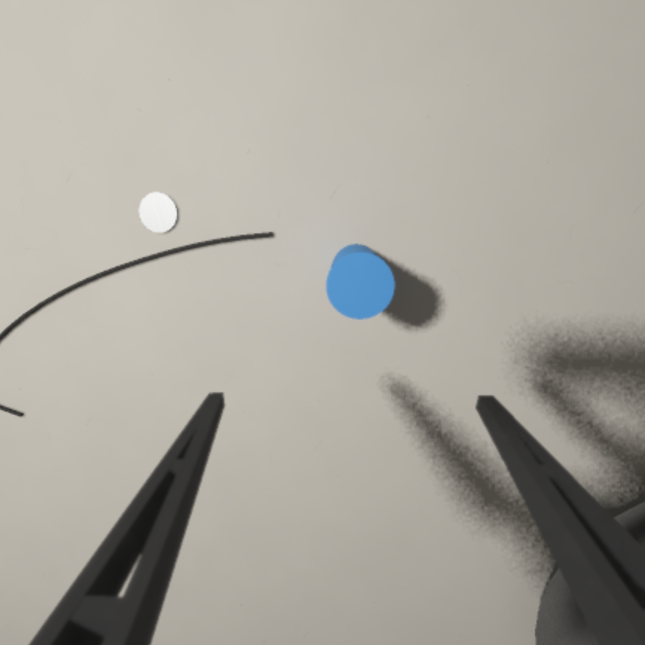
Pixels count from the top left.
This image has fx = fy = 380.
**In the actual world, the coin at pixel (158,213) is how far from the cylinder at pixel (358,283)? Tell me briefly.**
Estimated: 14.7 cm.

**In the actual world, the spot at (155,241) is how far from the spot at (6,357)? Tell me briefly.**
Estimated: 14.9 cm.

**In the actual world, the spot at (456,69) is how far from the spot at (532,308)? Tell me briefly.**
Estimated: 14.6 cm.

**In the actual world, the spot at (486,23) is how far from the spot at (366,626)? Tell me briefly.**
Estimated: 41.9 cm.

**Taking 9 cm as the threshold, is the cylinder at pixel (358,283) beyond it from the camera? (Y/N)**
Y

